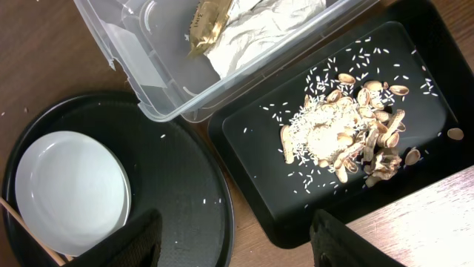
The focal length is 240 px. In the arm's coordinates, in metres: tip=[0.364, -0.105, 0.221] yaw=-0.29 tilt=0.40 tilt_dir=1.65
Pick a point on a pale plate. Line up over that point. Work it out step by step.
Pale plate: at (71, 181)
Going straight down, the gripper lands at: (261, 149)
Offset right in the picture ≈ -0.288 m
Offset up in the picture ≈ -0.057 m
Picture right, in the arm's axes = (cos(yaw), sin(yaw)) = (cos(-0.29), sin(-0.29)) = (0.958, -0.286)
Picture up, in the arm's axes = (-sin(yaw), cos(yaw)) = (0.286, 0.958)
Move = offset right × picture right + offset up × picture up = -0.288 × (0.958, -0.286) + (-0.057) × (0.286, 0.958) = (-0.292, 0.028) m
Target = tip + move = (0.364, -0.105) + (-0.292, 0.028) = (0.072, -0.077) m
Distance to move = √((-0.292)² + 0.028²) = 0.293 m
Lined up already (within 0.02 m)? 0.293 ≥ 0.02, so no
